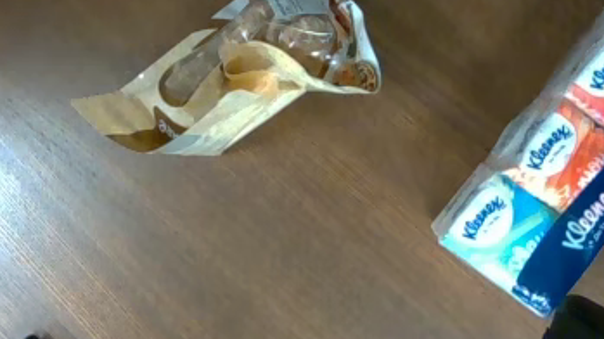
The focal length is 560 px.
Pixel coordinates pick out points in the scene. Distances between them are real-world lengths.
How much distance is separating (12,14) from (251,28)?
0.701 feet

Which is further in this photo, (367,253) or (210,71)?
(367,253)

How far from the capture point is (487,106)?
38.1cm

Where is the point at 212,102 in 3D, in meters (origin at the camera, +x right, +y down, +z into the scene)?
(-0.059, -0.044, 0.363)

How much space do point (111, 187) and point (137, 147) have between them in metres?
0.08

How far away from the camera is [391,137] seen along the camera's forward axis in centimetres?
39.0

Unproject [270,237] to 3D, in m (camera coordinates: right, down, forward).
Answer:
(-0.023, 0.048, 0.406)

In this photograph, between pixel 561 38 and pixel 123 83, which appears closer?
pixel 561 38

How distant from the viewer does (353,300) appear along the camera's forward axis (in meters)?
0.40

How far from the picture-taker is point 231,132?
370mm

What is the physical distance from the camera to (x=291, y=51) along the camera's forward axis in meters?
0.34

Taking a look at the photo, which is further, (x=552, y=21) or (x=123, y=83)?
(x=123, y=83)

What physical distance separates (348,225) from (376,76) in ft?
0.39

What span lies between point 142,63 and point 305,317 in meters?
0.22

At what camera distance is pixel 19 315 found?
437 millimetres

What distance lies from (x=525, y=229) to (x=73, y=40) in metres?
0.34

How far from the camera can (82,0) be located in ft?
1.36

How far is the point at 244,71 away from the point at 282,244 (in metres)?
0.13

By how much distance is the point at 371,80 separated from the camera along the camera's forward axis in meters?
0.33

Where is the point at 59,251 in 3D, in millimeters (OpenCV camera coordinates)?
(-189, 64, 429)

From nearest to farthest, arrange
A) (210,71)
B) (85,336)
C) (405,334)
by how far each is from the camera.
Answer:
1. (210,71)
2. (405,334)
3. (85,336)

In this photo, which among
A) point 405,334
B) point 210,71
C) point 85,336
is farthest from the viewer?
point 85,336

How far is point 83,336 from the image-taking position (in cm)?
43.0
